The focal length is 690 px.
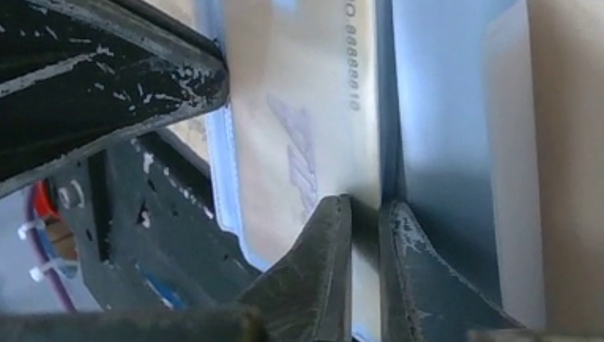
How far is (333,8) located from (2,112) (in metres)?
0.072

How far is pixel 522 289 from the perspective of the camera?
0.119m

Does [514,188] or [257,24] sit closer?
[514,188]

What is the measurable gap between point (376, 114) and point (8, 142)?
80 mm

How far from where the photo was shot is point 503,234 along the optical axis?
11.5cm

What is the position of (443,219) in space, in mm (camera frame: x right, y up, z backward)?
(27, -9, -127)

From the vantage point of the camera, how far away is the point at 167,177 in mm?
252

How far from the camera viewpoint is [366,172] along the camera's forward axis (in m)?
0.139

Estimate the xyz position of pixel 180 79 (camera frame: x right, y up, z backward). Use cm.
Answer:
(-2.8, 2.2, -16.4)

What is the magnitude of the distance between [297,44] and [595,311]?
77mm

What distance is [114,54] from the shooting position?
0.152m

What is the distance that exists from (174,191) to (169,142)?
2.1cm

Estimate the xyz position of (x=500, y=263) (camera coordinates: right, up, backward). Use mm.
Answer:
(34, -16, -117)

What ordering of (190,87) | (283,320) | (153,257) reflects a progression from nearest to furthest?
1. (283,320)
2. (190,87)
3. (153,257)

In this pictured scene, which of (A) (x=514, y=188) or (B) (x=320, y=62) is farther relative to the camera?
(B) (x=320, y=62)

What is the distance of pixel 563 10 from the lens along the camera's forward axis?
0.331ft

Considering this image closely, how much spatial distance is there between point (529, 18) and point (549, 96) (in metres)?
0.013

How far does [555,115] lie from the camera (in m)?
0.109

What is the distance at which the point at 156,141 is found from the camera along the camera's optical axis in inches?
10.59

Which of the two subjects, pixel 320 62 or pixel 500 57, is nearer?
pixel 500 57

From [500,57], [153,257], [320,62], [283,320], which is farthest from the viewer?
[153,257]

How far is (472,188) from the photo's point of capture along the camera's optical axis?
4.61 inches
